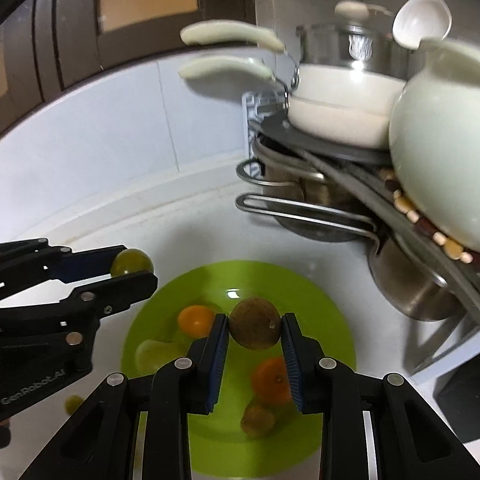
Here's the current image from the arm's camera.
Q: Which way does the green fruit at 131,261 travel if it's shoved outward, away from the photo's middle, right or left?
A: left
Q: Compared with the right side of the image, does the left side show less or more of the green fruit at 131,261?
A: more
